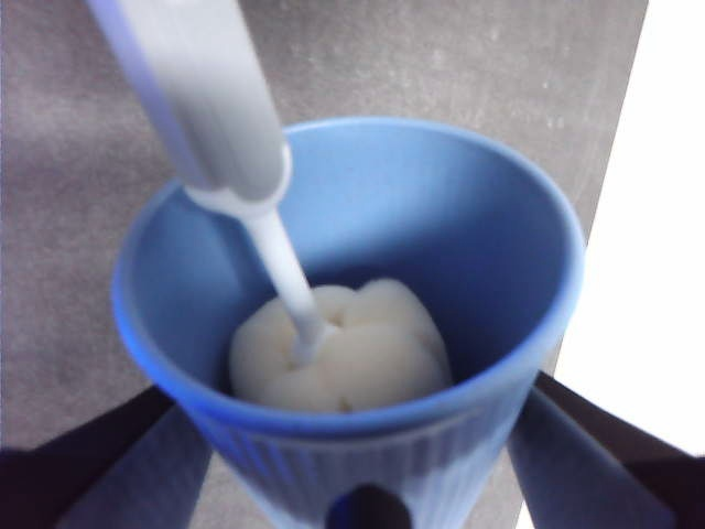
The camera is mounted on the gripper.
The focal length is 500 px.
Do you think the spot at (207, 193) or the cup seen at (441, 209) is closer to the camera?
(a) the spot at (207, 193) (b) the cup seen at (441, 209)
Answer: a
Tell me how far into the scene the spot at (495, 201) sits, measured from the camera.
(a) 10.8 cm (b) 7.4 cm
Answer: a
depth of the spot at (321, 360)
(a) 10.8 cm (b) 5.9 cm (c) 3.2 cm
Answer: a
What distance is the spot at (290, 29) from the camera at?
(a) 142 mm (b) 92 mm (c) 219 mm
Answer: c
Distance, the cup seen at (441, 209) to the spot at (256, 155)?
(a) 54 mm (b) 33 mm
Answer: a
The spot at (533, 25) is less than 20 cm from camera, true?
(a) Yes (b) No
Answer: b
